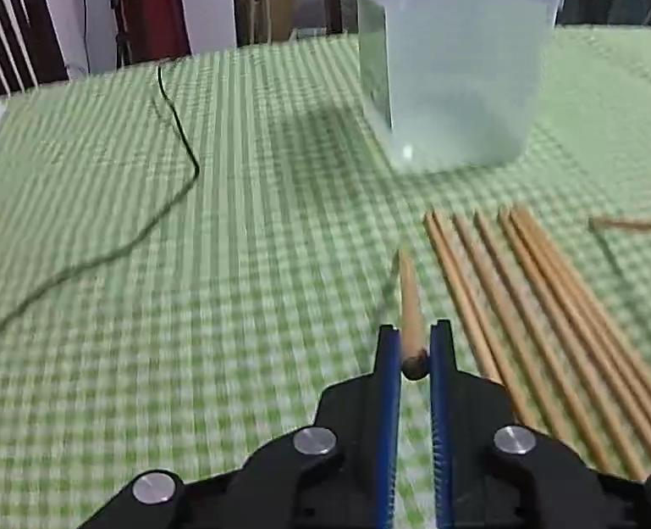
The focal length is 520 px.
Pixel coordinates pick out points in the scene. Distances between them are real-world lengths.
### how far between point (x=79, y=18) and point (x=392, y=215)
164.2 centimeters

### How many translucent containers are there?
Just one.

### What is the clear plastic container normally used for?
It is normally used for holding or storing things.

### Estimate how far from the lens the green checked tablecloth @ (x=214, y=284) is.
33.7 centimeters

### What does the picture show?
A black gripper with blue-lined jaws is at a wooden stick on a green checked tablecloth, with more sticks, a dark cord and a translucent plastic container nearby.

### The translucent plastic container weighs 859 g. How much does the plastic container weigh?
859 g

